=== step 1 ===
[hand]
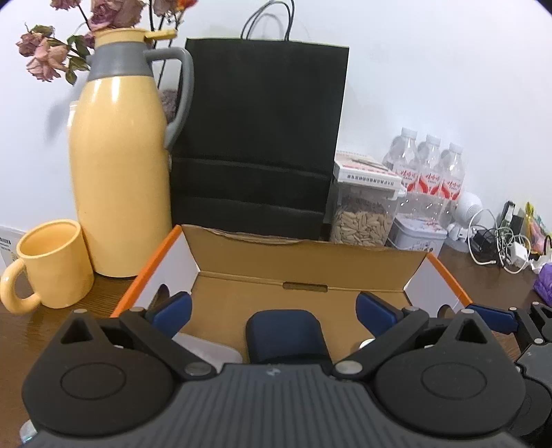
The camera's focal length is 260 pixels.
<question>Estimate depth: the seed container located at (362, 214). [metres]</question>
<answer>0.394 m</answer>
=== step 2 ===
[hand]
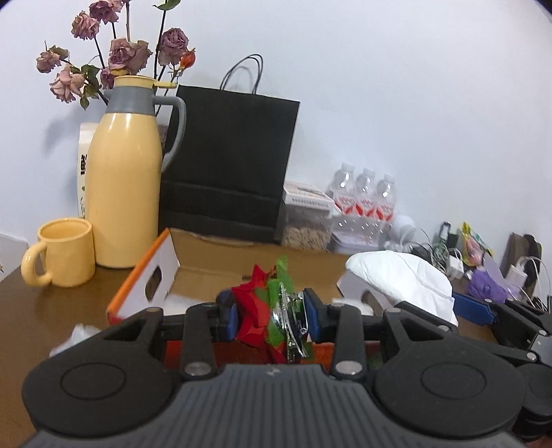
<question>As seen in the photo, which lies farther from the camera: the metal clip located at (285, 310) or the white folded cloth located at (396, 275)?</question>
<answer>the white folded cloth</answer>
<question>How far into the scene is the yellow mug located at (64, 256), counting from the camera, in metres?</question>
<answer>0.270 m</answer>
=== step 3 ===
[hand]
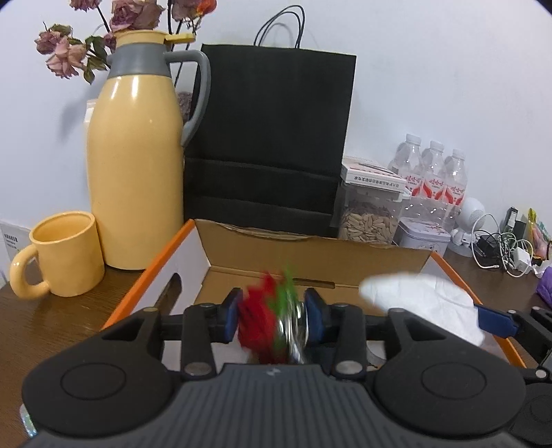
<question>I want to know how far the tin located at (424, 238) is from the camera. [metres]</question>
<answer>0.406 m</answer>
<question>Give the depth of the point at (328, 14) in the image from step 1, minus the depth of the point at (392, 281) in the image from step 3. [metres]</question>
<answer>0.160 m</answer>
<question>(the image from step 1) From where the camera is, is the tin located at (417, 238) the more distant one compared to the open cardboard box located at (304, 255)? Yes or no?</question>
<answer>yes</answer>
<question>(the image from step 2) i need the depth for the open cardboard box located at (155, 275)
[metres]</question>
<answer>0.310 m</answer>
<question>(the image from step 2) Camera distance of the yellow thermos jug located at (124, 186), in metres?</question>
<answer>0.339 m</answer>
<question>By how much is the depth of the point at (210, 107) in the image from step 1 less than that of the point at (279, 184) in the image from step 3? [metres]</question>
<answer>0.056 m</answer>
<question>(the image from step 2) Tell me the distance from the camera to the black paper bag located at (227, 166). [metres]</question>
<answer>0.492 m</answer>
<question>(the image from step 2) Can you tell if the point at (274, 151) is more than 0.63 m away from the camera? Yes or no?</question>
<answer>no</answer>
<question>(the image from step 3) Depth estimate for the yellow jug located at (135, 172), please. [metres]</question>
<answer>0.264 m</answer>
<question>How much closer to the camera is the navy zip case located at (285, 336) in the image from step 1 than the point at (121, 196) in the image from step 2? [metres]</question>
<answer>0.121 m</answer>
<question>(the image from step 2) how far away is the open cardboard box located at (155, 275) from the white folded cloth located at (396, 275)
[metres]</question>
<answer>0.283 m</answer>
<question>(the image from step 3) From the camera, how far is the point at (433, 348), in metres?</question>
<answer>0.061 m</answer>
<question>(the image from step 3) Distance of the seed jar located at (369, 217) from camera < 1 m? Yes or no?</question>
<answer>yes</answer>
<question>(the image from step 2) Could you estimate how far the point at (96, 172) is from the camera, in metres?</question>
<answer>0.318 m</answer>
